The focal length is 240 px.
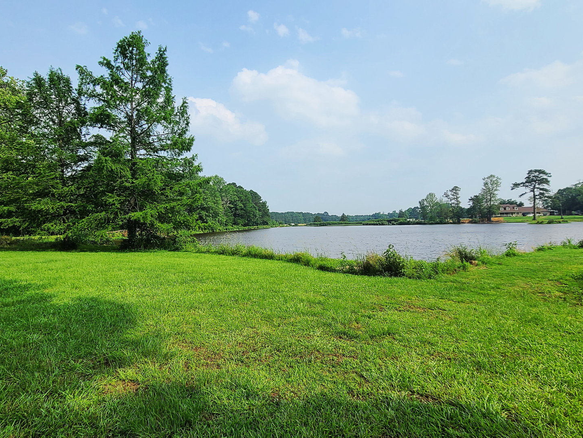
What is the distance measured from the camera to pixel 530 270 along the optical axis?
29.8ft

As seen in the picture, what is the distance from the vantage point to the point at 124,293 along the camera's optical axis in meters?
4.75

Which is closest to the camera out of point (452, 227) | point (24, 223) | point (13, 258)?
point (13, 258)

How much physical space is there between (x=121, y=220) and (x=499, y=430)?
653 inches

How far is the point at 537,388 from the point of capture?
2474 mm

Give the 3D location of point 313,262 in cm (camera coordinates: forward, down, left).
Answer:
(990, 173, -71)

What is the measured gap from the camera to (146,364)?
2.43 meters

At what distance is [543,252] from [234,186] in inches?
2858

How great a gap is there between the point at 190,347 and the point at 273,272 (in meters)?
4.92

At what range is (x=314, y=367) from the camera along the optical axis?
260 centimetres

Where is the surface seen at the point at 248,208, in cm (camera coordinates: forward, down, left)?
(7108, -297, 1375)

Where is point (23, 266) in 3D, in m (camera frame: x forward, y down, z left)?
(6.81, 1.50, 8.57)

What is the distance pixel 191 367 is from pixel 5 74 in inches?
1070

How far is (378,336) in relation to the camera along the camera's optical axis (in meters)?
3.47

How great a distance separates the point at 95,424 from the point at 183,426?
666mm

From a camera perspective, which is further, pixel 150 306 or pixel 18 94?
pixel 18 94

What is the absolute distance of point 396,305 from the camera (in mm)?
4951

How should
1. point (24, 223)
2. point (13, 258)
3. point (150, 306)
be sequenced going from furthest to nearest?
point (24, 223), point (13, 258), point (150, 306)

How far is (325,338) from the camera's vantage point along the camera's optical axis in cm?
333

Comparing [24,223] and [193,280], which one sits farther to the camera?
[24,223]

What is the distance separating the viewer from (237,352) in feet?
9.24

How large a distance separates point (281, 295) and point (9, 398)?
403 cm

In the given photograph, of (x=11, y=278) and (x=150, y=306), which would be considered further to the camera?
(x=11, y=278)
